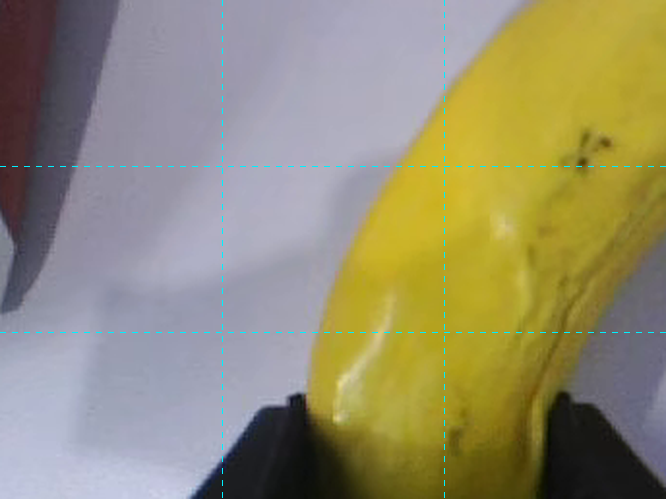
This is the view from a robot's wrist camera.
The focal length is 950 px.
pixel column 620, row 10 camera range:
0.106 m
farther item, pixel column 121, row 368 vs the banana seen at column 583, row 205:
Pixel column 121, row 368
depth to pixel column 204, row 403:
0.149 m
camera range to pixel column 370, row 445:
0.107 m
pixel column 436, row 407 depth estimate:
0.105 m
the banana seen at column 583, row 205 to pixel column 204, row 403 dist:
0.071 m
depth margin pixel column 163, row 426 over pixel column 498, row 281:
0.045 m
